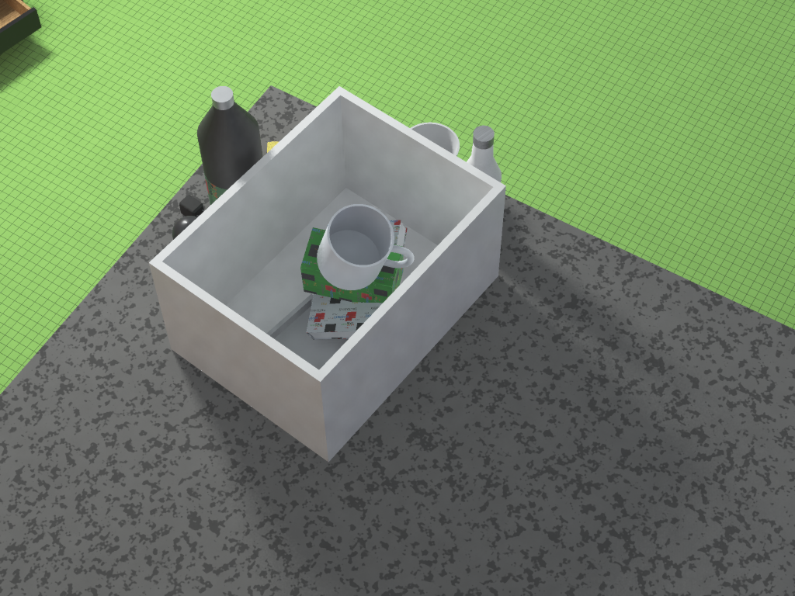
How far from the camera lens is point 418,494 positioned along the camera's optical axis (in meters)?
2.00

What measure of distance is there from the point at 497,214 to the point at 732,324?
399 mm

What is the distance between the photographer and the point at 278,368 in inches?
75.00

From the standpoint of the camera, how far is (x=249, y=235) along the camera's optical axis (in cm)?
211.3

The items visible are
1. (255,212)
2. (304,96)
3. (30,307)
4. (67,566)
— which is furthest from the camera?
(304,96)

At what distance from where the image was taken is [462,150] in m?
3.49

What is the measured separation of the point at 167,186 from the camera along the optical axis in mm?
3435

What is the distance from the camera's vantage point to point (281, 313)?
2.16m

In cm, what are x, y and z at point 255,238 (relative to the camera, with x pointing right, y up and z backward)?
(-20.9, 8.7, -213.2)

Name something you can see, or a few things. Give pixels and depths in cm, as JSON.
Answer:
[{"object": "mug", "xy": [358, 247], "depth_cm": 203.8}]

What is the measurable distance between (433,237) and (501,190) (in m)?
0.23

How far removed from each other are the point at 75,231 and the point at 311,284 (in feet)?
4.69

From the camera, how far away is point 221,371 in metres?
2.06

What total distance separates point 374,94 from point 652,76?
69.3cm

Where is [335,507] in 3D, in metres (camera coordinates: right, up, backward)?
(-0.084, -0.286, -1.988)

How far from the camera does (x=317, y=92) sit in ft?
11.80

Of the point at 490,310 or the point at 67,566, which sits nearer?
the point at 67,566

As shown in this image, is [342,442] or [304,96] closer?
[342,442]
